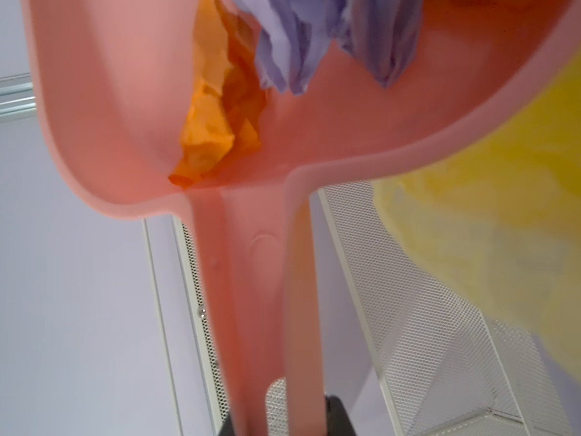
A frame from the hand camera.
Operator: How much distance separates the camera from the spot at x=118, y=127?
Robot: The range from the camera to the spot at x=118, y=127 is 11.8 centimeters.
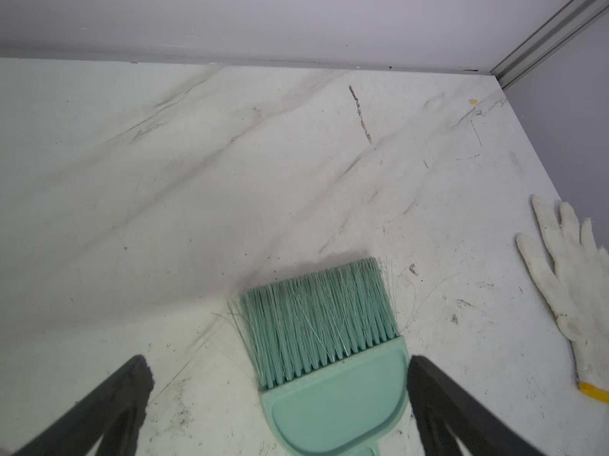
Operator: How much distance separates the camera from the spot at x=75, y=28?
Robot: The range from the camera to the spot at x=75, y=28 is 19.6 centimeters.
